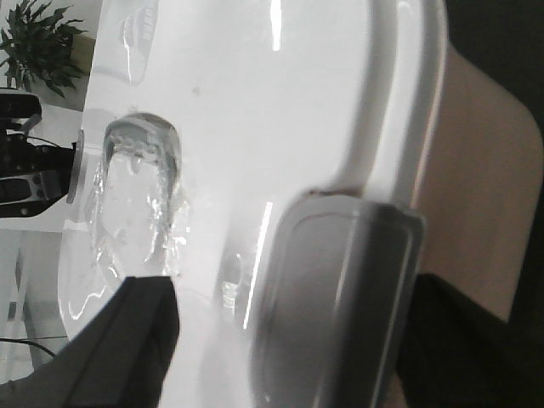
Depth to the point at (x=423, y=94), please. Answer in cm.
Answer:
9.4
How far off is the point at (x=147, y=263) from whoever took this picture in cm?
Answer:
20.3
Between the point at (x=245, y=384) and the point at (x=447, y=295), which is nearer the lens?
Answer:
point at (x=447, y=295)
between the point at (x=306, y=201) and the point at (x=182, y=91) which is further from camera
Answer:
point at (x=182, y=91)
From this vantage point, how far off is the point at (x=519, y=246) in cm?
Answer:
15.0
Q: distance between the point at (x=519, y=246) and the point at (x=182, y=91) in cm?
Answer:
14.8
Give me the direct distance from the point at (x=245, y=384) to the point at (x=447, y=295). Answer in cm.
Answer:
6.8
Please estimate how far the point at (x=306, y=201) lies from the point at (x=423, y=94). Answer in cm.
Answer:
3.7
